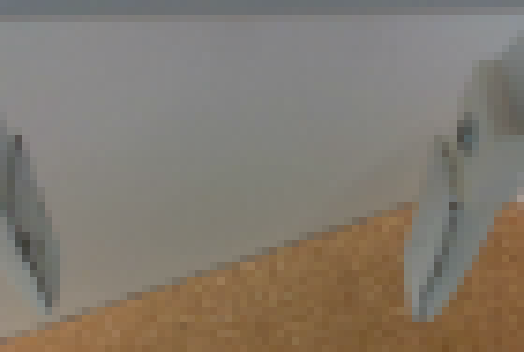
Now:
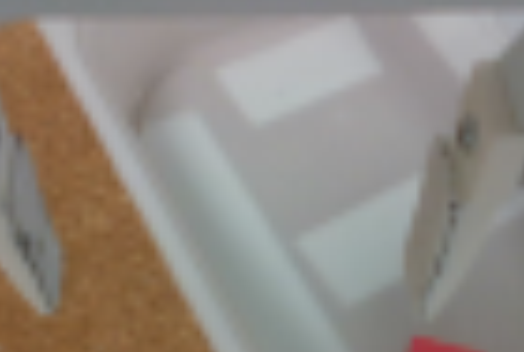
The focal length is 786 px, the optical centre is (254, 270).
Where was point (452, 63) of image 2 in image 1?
out of view
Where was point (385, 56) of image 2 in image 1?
out of view
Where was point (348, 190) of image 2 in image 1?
out of view
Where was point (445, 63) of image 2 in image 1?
out of view
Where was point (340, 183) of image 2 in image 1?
out of view
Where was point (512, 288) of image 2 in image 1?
out of view
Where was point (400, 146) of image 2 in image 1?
out of view
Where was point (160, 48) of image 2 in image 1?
out of view
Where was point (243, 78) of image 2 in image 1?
out of view
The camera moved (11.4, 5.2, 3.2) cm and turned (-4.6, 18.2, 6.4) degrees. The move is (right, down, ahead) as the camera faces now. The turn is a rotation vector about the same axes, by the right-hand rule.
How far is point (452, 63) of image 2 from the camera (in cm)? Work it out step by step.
Match in image 1: out of view, so can't triangulate
Depth by eye ≈ 49.8 cm
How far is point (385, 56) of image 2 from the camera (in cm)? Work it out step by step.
Match in image 1: out of view, so can't triangulate
Depth by eye ≈ 50.0 cm
